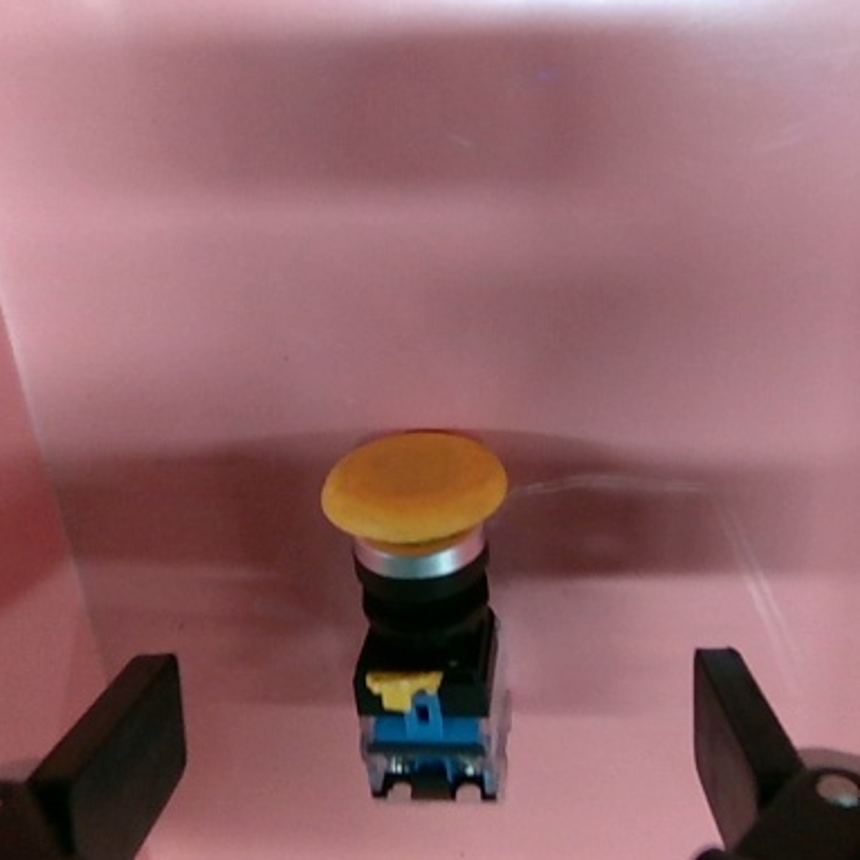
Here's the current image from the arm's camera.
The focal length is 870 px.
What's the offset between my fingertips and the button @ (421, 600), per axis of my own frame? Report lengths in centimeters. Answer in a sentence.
From the current fingertip position, the button @ (421, 600) is reached by moving 0.5 cm left, 0.6 cm up and 1.7 cm forward.
